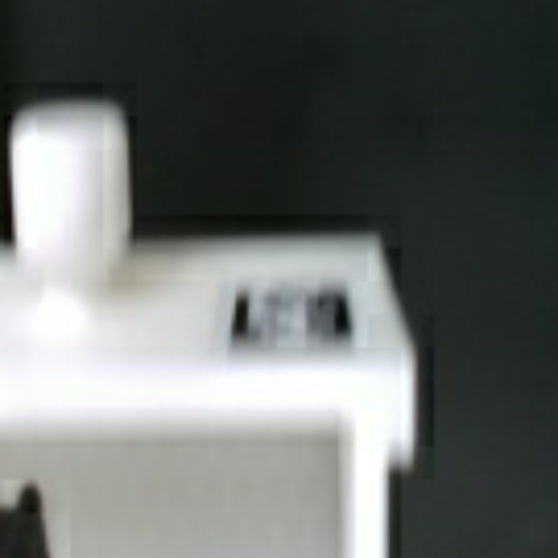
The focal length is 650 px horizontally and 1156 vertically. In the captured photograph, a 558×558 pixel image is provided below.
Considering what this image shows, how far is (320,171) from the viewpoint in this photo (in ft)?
0.584

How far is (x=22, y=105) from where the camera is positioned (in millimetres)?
176

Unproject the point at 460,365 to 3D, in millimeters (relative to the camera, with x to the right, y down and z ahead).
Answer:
(52, 14, 187)

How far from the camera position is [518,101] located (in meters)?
0.174

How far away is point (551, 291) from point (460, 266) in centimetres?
2.5

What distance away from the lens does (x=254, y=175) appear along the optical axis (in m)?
0.179

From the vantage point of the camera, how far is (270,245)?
182 mm

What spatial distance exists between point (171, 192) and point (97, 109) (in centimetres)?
2.4

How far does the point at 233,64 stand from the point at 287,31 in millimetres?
15

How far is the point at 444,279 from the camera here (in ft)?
0.599

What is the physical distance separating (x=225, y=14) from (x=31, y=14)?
52 mm

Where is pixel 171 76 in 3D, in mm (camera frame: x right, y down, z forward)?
(-29, -31, 175)

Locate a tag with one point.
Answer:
(299,312)

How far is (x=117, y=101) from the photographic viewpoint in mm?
176

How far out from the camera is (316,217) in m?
0.180
